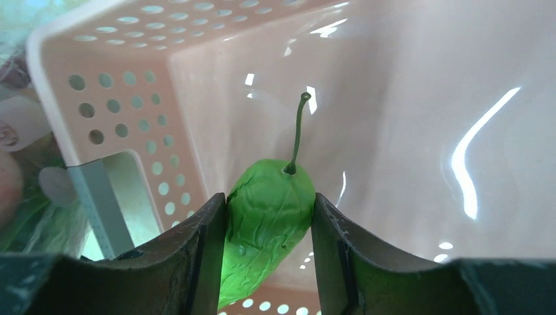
Input: What's the length of the vector from the point at 412,202 to the spot at pixel 265,224 (centimeters)? Return JSON.
Output: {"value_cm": 9.7}
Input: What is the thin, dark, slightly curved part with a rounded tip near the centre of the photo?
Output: A stem
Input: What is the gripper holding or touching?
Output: A green pepper-like item
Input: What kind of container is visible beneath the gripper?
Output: It is a pale, glossy plastic bin or basket with round perforations in some of its sides.
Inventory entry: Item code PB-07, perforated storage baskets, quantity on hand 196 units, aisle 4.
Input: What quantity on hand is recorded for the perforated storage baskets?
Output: The recorded quantity on hand is 196 units.
